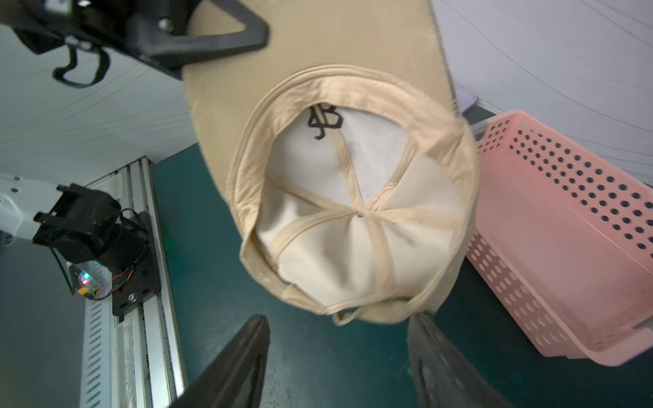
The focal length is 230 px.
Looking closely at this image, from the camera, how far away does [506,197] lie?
403 mm

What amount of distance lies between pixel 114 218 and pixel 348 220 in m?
0.393

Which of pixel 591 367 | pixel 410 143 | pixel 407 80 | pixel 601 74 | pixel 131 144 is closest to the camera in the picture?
pixel 407 80

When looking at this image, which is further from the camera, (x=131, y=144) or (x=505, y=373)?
(x=131, y=144)

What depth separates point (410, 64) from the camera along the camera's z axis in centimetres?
15.4

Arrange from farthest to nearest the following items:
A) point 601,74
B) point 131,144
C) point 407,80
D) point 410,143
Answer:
point 131,144, point 601,74, point 410,143, point 407,80

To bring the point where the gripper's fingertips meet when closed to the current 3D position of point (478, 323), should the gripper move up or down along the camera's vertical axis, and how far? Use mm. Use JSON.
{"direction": "down", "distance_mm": 102}

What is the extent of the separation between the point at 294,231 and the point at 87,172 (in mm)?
686

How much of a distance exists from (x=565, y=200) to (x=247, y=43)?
1.657ft

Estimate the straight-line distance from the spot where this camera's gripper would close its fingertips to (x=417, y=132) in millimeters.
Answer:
132

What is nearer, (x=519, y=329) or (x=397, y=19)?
(x=397, y=19)

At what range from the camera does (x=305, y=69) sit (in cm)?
16.8

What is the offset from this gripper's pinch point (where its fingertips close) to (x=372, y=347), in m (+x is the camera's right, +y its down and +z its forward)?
(0.052, 0.133, 0.208)

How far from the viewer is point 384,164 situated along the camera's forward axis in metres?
0.197

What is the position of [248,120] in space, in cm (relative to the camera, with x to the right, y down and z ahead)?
(-6.6, -5.8, 18.0)

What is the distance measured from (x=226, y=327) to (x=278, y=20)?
0.370m

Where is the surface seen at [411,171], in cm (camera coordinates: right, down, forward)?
(6.2, -2.0, 17.9)

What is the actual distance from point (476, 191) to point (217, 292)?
392 millimetres

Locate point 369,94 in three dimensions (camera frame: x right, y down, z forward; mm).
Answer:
(27, -70, 164)

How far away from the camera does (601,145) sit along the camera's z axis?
0.417 metres

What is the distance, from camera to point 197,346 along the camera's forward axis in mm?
335

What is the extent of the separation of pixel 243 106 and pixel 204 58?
42 mm

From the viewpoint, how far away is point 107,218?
0.349 m

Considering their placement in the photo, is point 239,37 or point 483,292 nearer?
point 239,37

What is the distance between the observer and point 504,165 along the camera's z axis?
0.438 meters

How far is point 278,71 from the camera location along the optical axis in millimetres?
172

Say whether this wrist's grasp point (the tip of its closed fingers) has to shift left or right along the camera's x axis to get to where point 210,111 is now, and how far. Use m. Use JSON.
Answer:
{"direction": "left", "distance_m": 0.101}
